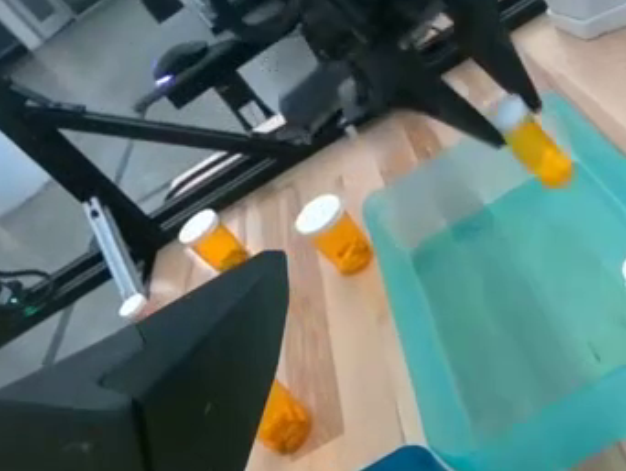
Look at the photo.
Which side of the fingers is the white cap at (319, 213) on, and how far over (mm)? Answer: 86 mm to the left
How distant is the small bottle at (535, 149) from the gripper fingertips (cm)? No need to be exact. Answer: approximately 24 cm
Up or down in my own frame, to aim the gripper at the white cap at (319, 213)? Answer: down
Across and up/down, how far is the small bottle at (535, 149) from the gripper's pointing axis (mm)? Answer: 64 mm to the right / 49 mm down
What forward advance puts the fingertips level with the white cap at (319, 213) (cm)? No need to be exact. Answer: approximately 39 cm
